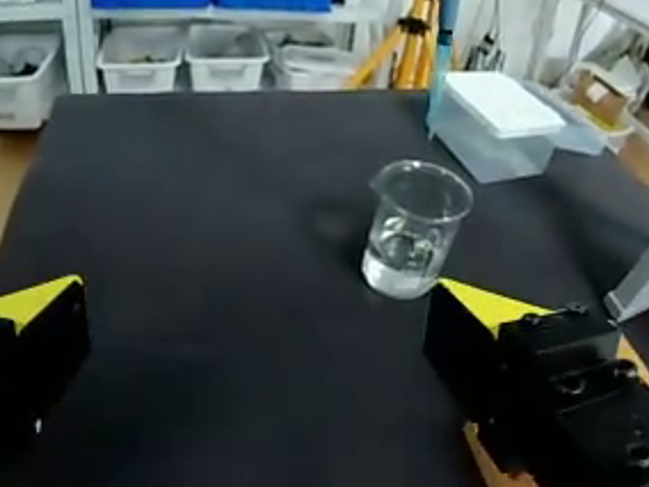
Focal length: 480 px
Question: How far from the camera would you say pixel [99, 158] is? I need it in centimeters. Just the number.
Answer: 41.7

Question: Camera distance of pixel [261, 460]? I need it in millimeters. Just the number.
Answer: 250

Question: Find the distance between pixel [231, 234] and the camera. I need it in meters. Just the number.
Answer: 0.377

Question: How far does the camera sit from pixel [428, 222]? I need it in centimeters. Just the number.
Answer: 29.7

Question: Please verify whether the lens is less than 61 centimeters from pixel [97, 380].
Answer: Yes.

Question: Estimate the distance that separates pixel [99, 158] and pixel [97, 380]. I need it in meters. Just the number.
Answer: 0.239

